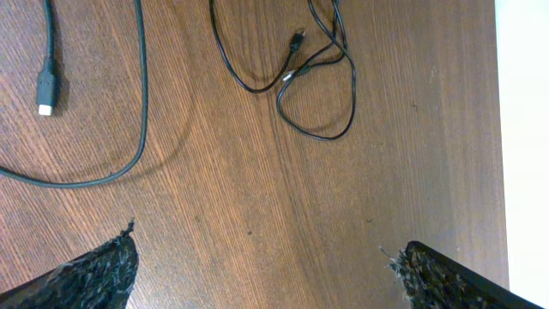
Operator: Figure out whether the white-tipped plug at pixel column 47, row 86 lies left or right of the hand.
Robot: Left
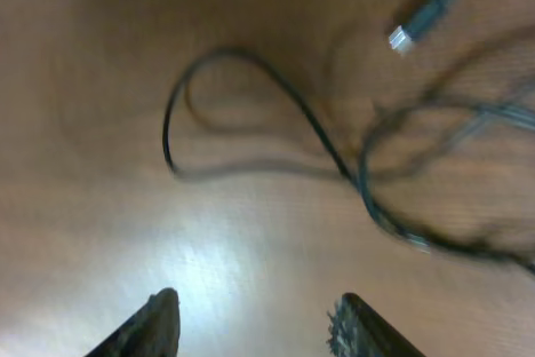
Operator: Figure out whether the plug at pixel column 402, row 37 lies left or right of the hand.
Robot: Right
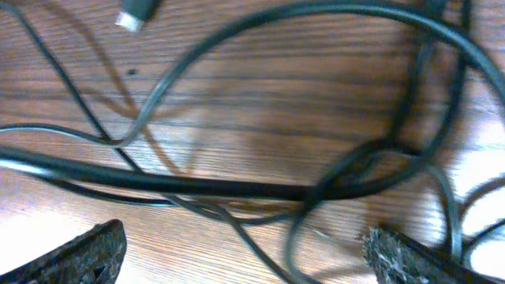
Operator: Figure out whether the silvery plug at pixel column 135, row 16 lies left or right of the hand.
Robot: Left
